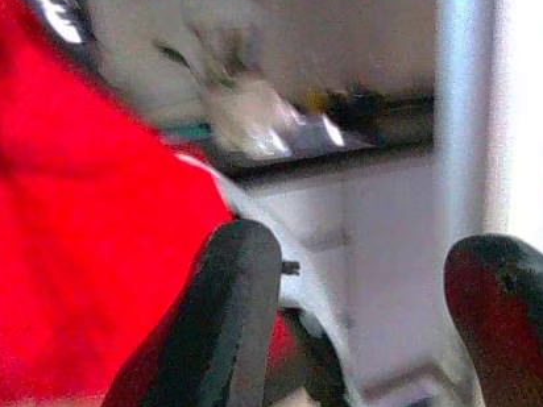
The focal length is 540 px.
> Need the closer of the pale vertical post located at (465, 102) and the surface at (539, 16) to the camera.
It looks like the surface at (539, 16) is nearer.
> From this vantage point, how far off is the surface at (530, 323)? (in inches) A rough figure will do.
Roughly 3 inches from the viewpoint.
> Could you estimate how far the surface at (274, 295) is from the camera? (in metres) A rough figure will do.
I'd say 0.10 metres.
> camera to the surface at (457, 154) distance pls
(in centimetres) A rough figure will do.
The depth is 27 centimetres.
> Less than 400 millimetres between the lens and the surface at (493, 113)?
Yes
